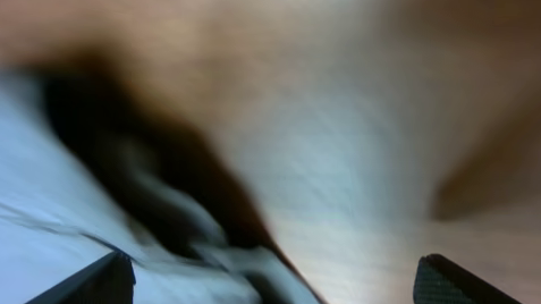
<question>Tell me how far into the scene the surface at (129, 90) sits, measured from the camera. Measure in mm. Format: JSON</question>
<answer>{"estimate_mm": 109}</answer>
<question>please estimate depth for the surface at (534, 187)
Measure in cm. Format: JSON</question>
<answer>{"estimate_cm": 9.1}</answer>
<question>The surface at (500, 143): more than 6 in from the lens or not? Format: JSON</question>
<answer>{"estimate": false}</answer>
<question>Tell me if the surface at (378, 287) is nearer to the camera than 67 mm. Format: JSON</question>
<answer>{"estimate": false}</answer>
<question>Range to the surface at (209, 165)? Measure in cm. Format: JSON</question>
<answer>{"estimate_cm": 11.8}</answer>
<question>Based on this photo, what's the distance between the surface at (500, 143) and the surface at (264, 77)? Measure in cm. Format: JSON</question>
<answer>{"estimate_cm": 6.0}</answer>
